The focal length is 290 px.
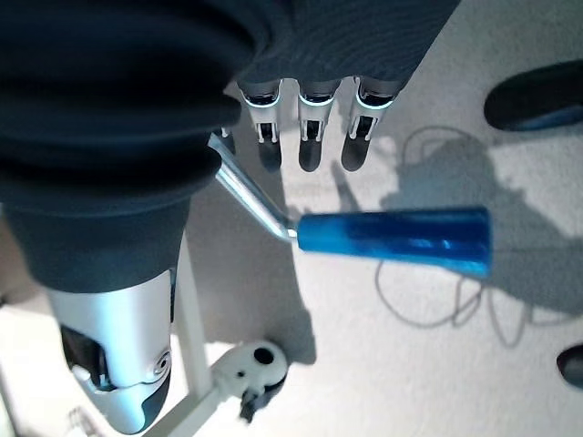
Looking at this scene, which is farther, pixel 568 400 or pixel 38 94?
pixel 568 400

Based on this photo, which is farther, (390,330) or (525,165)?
(390,330)

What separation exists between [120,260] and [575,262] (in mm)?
576

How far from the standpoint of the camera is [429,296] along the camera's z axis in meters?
0.494

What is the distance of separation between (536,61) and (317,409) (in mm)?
703

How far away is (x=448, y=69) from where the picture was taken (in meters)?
0.440

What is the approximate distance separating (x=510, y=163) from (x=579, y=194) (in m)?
0.098

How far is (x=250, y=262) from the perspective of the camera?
0.600 m

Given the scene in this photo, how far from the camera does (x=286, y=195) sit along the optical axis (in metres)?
0.561

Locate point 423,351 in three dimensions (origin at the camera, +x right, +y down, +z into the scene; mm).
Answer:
(256, 210, 510)

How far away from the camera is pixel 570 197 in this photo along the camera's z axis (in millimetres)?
407

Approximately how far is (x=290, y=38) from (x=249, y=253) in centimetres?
54.2

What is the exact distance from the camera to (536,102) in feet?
1.277

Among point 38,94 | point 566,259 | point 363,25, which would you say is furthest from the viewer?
point 566,259

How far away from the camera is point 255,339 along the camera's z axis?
2.059 feet

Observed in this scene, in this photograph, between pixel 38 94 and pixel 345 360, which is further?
pixel 345 360

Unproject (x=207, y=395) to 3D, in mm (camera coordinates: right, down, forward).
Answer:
(-126, 291, 516)

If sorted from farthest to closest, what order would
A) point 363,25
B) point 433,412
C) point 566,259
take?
point 433,412 > point 566,259 > point 363,25

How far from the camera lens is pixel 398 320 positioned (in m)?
0.517

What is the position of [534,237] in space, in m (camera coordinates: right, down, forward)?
(0.383, 0.006, 0.430)

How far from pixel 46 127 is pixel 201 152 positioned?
0.031 m

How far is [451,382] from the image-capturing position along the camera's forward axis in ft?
1.644

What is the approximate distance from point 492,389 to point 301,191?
466 millimetres
